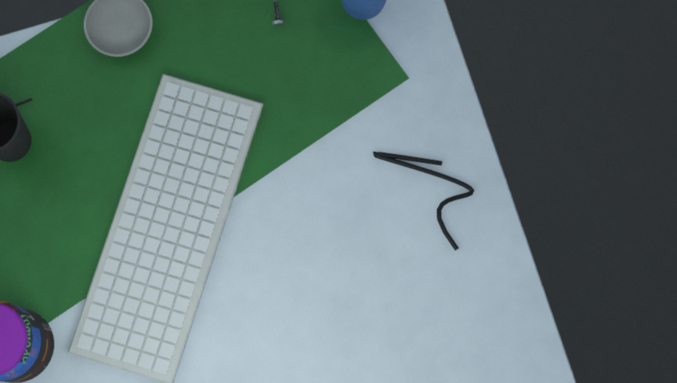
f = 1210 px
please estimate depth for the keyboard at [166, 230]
Approximately 1.46m
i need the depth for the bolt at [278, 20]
Approximately 1.51m
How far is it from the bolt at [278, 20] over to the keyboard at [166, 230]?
Approximately 0.30m
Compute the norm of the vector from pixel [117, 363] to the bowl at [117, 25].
Approximately 0.42m
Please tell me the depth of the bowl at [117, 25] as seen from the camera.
Approximately 1.52m
